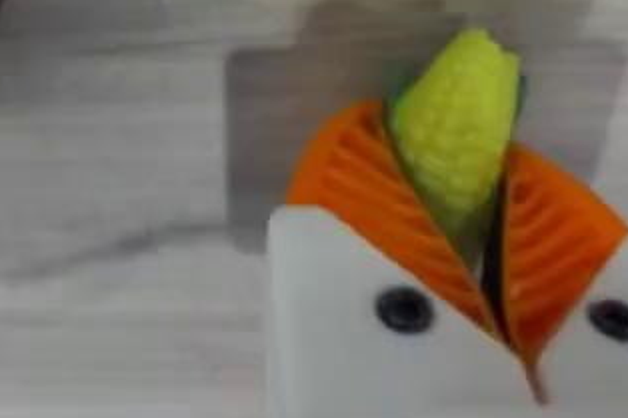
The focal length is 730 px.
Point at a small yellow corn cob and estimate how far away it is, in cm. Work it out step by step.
Pixel: (457, 109)
Endpoints: (390, 115), (506, 144)
Size in the image = √((506 − 390)² + (144 − 115)²) = 120 px
Physical size ≈ 2.9 cm
Distance from the camera = focal length × physical size / size in the image = 730 × 2.9 / 120 = 17.6 cm
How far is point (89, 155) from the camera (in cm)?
20.8
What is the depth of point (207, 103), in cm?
20.2
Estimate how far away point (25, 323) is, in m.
0.232
